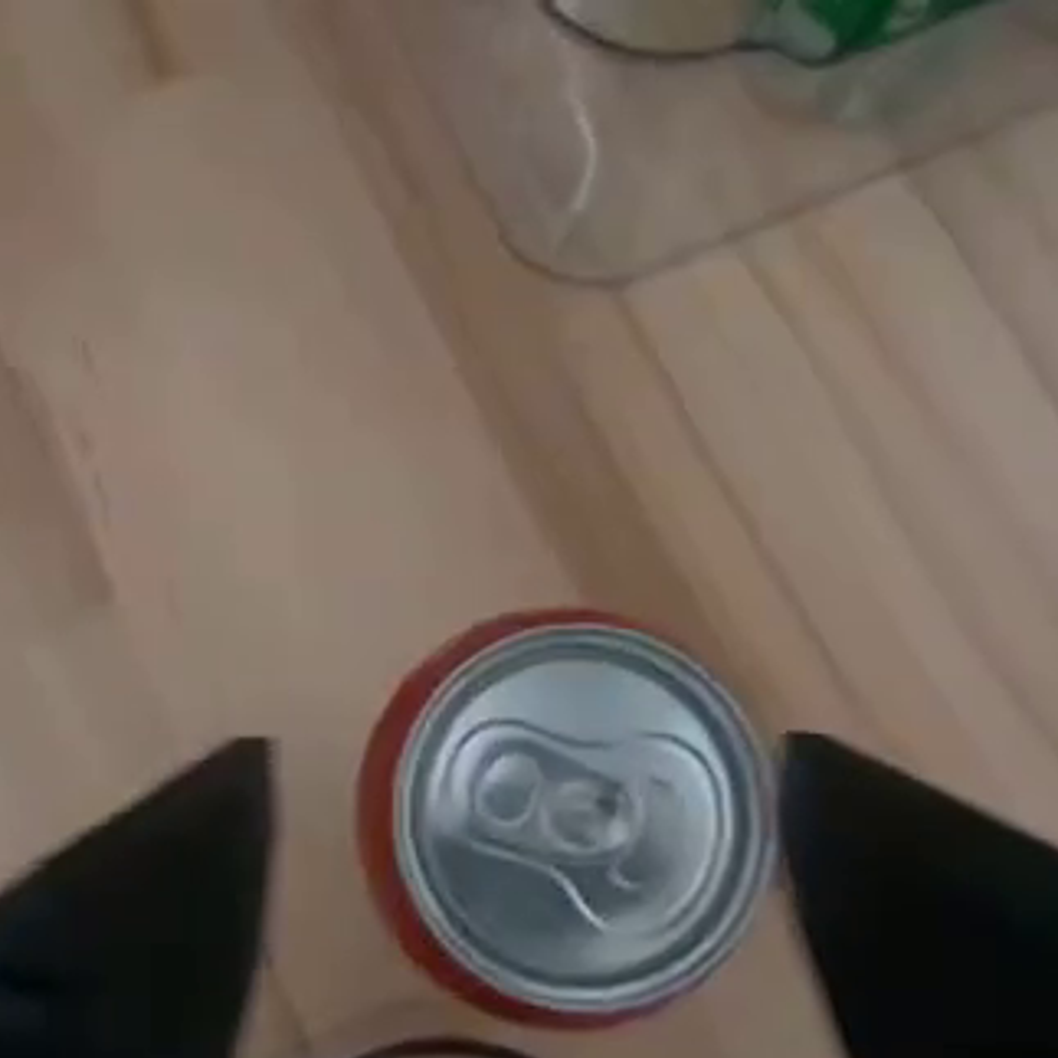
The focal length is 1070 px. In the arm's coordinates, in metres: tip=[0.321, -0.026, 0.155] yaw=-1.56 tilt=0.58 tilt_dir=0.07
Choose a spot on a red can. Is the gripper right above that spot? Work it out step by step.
Red can: at (574, 813)
Going straight down, the gripper lands at: (491, 787)
Error right in the picture ≈ 0.012 m
Error up in the picture ≈ -0.003 m
Picture right, in the arm's axes = (cos(yaw), sin(yaw)) = (cos(-1.56), sin(-1.56)) = (0.011, -1.000)
Picture up, in the arm's axes = (-sin(yaw), cos(yaw)) = (1.000, 0.011)
Move = error right × picture right + error up × picture up = 0.012 × (0.011, -1.000) + (-0.003) × (1.000, 0.011) = (-0.003, -0.012) m
Goal = tip + move = (0.321, -0.026) + (-0.003, -0.012) = (0.318, -0.038) m
Length of the move = √((-0.003)² + (-0.012)²) = 0.012 m
Lined up (within 0.02 m)? 0.012 < 0.02, so yes
